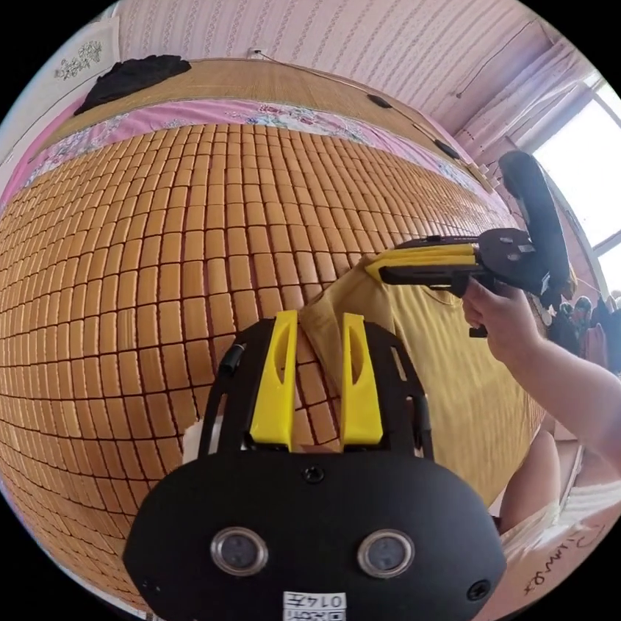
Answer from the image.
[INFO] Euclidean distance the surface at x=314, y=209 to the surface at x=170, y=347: 0.254m
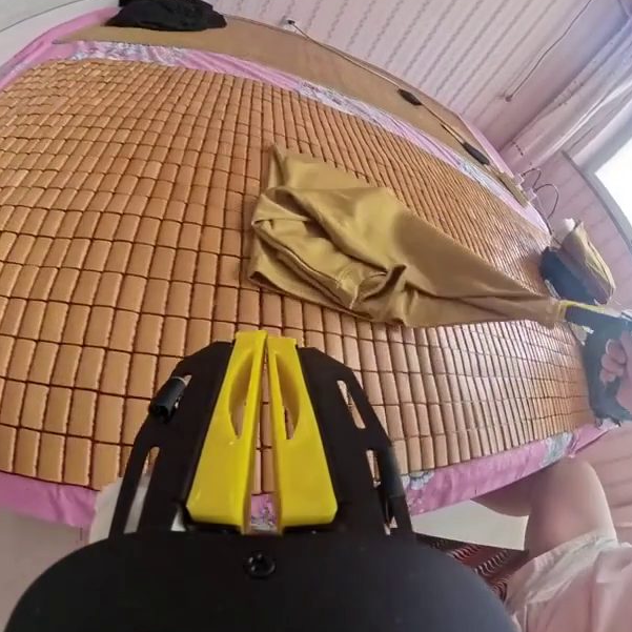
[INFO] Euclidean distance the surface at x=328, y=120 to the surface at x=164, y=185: 0.498m
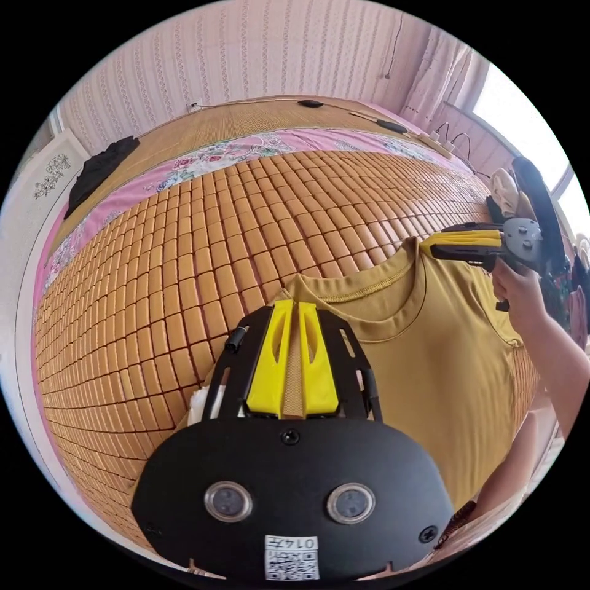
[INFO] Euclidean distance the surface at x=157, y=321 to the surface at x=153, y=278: 0.065m
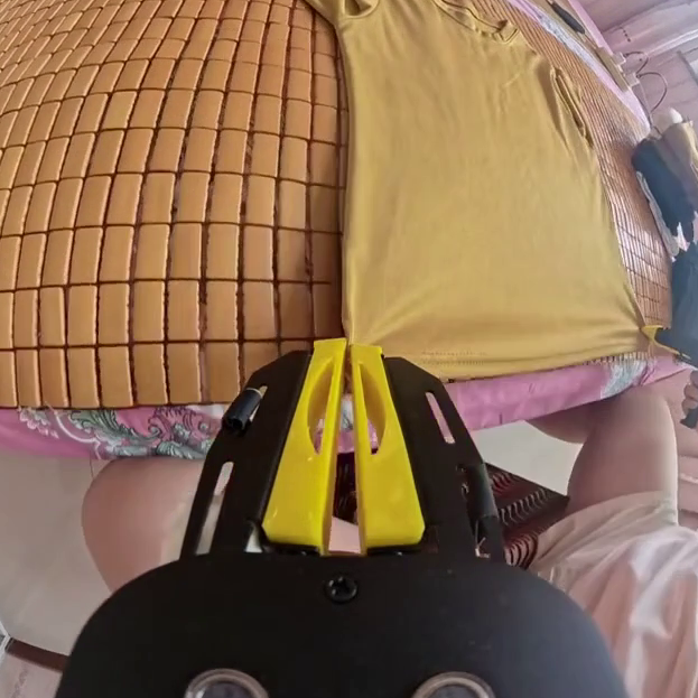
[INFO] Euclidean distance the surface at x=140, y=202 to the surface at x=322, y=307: 0.157m
